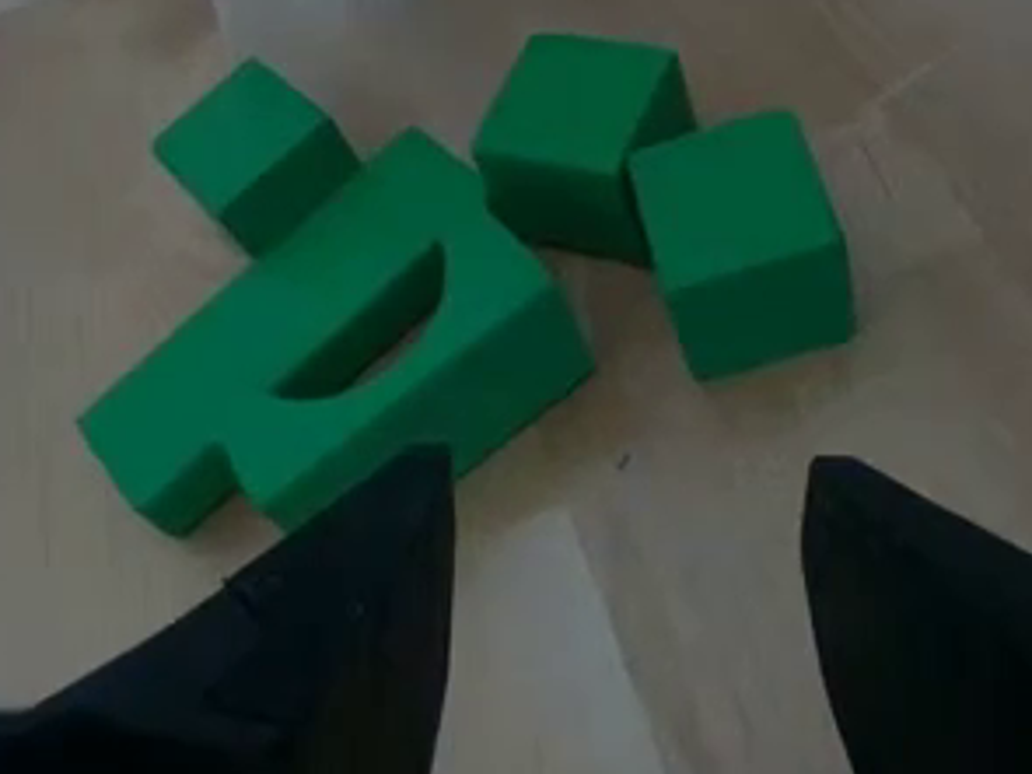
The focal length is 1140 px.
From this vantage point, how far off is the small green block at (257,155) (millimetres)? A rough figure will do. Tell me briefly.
Around 223 mm.

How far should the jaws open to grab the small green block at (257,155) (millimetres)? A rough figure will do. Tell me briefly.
About 30 mm.

